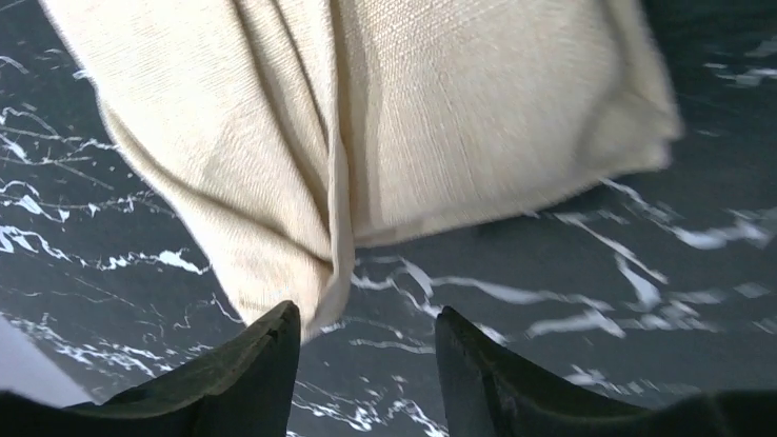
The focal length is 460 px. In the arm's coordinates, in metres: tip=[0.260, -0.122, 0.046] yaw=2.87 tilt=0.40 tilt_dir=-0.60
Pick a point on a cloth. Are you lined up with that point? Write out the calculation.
Cloth: pixel (336, 125)
Going straight down, the gripper lands at: (397, 250)
Gap right in the image ≈ -0.014 m
Gap up in the image ≈ 0.056 m
Image right, in the arm's axes = (cos(yaw), sin(yaw)) = (cos(2.87), sin(2.87)) = (-0.963, 0.268)
Image up, in the arm's axes = (-sin(yaw), cos(yaw)) = (-0.268, -0.963)
Move = gap right × image right + gap up × image up = -0.014 × (-0.963, 0.268) + 0.056 × (-0.268, -0.963) = (-0.002, -0.058) m
Target = tip + move = (0.260, -0.122) + (-0.002, -0.058) = (0.258, -0.180) m
Distance to move = √((-0.002)² + (-0.058)²) = 0.058 m
Lined up (within 0.02 m)? 0.058 ≥ 0.02, so no
